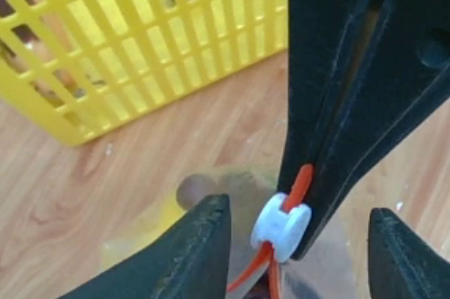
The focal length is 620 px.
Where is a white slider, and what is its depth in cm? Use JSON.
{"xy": [277, 227], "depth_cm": 15.5}
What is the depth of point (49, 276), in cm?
41.7
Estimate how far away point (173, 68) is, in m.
0.431
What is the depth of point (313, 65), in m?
0.142
